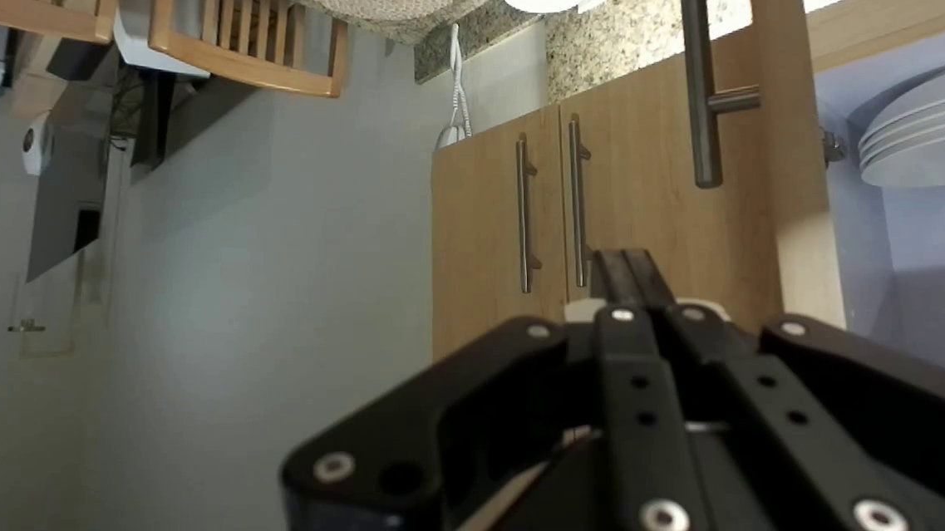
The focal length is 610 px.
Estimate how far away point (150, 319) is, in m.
3.135
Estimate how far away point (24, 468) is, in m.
3.250
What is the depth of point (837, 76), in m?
0.608
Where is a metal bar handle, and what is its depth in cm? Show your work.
Location: (577, 151)
Edge pixels: (578, 116), (585, 286)
Size in pixels = √((585 - 578)² + (286 - 116)²) = 170 px
Real size ≈ 22.0 cm
Distance from the camera = focal length · real size / size in pixels = 610 · 22.0 / 170 = 78.9 cm
